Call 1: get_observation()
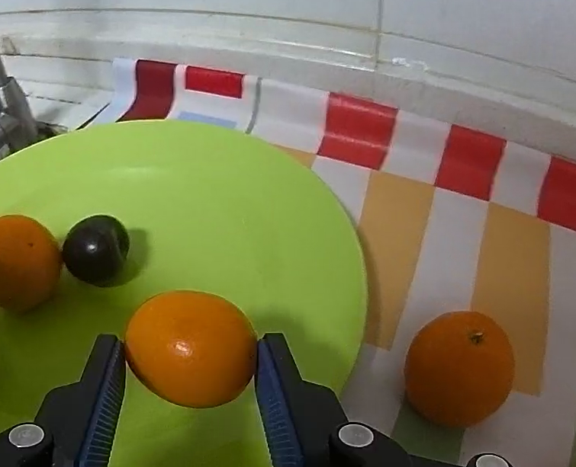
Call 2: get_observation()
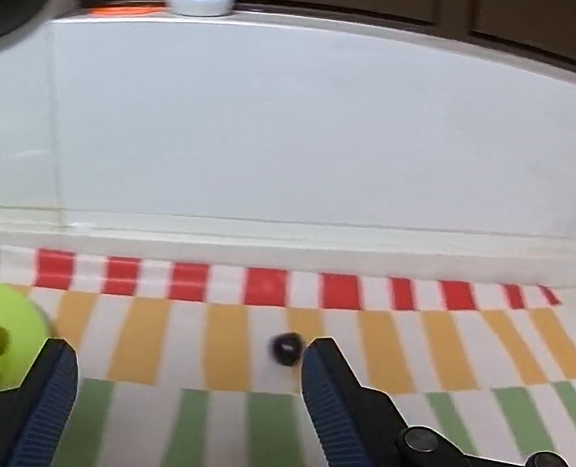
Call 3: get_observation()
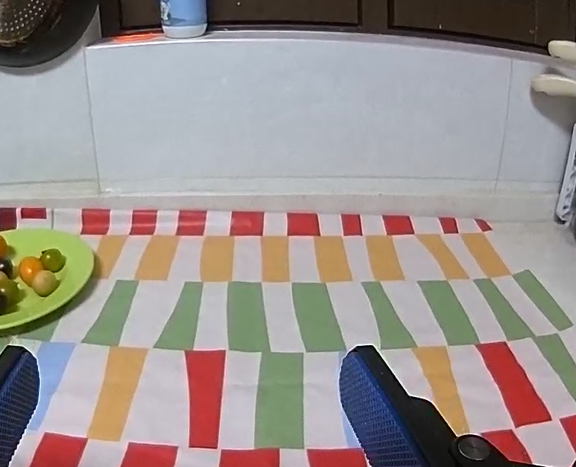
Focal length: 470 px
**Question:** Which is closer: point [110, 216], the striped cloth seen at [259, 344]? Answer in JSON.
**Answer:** {"estimate": "striped cloth seen at [259, 344]"}

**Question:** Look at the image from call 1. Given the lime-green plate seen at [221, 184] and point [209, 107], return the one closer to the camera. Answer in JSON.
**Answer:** {"estimate": "lime-green plate seen at [221, 184]"}

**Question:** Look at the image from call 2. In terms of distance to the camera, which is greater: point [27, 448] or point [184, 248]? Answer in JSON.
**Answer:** {"estimate": "point [184, 248]"}

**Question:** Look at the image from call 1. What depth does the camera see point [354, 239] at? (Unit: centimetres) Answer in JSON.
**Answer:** {"estimate_cm": 19.2}

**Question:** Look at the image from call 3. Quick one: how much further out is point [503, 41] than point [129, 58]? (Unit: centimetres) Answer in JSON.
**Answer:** {"estimate_cm": 10.4}

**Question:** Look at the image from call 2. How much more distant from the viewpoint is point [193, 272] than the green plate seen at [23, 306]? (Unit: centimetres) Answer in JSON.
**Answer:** {"estimate_cm": 9.7}

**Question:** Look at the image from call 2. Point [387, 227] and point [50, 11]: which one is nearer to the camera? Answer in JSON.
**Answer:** {"estimate": "point [50, 11]"}

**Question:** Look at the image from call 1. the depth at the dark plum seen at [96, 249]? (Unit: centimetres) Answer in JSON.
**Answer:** {"estimate_cm": 17.7}

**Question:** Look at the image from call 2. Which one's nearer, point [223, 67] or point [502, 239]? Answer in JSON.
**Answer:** {"estimate": "point [223, 67]"}

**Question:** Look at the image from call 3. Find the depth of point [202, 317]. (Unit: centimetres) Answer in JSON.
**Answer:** {"estimate_cm": 45.4}

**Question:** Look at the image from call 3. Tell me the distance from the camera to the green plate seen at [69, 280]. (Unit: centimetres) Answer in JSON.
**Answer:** {"estimate_cm": 46.6}

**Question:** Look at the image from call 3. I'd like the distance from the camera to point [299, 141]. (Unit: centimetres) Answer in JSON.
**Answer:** {"estimate_cm": 61.8}

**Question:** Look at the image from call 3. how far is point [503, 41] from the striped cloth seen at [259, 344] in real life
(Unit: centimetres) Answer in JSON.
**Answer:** {"estimate_cm": 58.8}

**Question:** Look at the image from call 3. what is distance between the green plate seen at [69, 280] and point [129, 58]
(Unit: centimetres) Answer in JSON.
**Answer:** {"estimate_cm": 28.7}

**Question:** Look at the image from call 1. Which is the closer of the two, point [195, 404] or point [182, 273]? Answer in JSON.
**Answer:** {"estimate": "point [195, 404]"}

